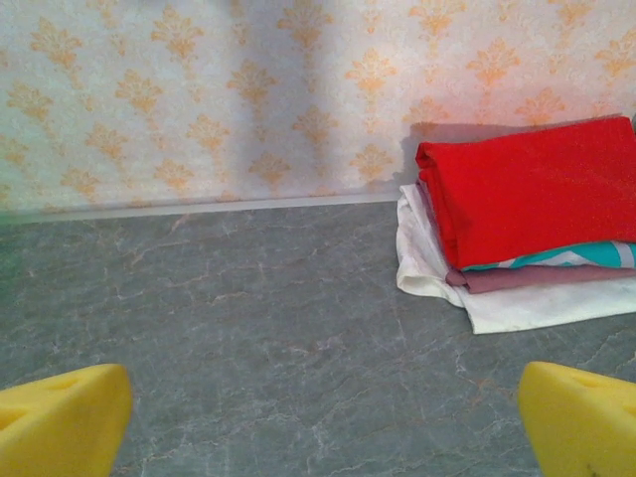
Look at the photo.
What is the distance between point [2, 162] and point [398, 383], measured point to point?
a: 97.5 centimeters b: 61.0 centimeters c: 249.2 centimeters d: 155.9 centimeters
b
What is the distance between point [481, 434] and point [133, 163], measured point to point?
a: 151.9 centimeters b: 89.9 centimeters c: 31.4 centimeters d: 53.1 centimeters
d
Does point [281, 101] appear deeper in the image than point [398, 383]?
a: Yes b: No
a
